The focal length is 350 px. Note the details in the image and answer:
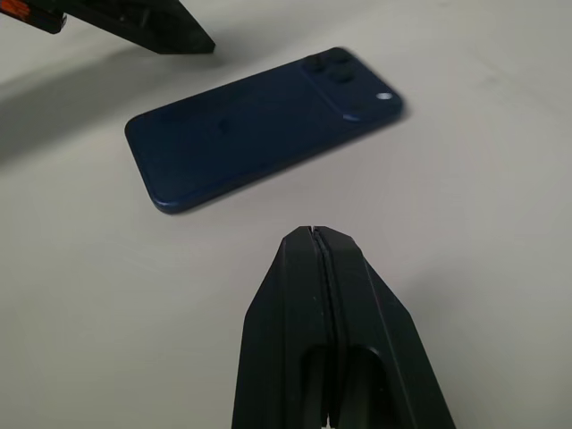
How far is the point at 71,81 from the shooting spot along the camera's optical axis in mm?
235

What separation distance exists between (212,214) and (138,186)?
0.046m

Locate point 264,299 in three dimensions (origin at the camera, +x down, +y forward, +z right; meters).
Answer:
(0.016, 0.068, -0.003)

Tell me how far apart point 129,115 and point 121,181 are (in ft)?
0.164

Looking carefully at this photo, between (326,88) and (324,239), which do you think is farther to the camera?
(326,88)

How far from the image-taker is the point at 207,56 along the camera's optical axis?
238mm

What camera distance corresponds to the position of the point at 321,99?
0.203 metres

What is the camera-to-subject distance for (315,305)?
0.063 m

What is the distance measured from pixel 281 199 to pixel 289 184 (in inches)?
0.41

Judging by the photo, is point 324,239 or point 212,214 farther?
point 212,214

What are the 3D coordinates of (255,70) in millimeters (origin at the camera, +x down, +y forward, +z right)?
(-94, 230, -17)

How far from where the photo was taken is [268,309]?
0.214 ft

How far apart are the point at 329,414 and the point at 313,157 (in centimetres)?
14.2

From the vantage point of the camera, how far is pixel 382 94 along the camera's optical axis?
0.203 meters

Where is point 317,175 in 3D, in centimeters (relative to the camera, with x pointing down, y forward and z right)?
(-2.0, 18.2, 1.9)

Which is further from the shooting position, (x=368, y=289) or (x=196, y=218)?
(x=196, y=218)

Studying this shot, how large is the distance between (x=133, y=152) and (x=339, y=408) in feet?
0.553

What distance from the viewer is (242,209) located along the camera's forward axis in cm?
17.4

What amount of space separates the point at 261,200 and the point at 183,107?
7.6cm

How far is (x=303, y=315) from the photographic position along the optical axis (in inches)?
2.42

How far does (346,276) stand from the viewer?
0.069m
